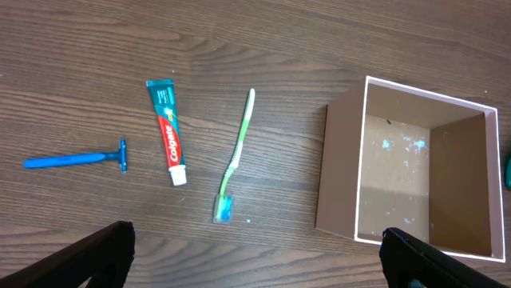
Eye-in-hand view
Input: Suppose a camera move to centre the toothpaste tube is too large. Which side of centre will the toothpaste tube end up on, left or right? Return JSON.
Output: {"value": "right"}
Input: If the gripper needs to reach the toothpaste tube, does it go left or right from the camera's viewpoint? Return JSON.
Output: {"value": "left"}
